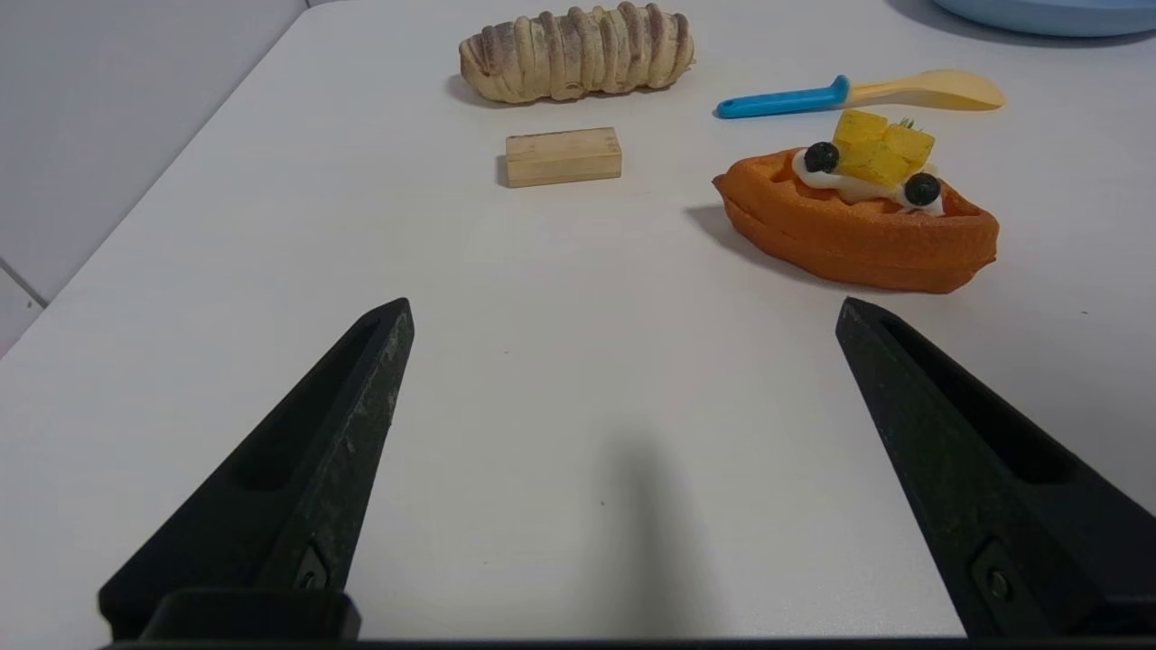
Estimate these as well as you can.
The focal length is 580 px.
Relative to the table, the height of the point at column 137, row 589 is eleven centimetres.
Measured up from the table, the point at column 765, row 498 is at zero centimetres.
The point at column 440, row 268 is zero centimetres above the table.
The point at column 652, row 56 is two centimetres above the table.
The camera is seventeen centimetres above the table.
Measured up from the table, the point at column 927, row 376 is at nine centimetres.
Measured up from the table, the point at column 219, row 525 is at eleven centimetres.
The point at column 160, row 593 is eleven centimetres above the table.
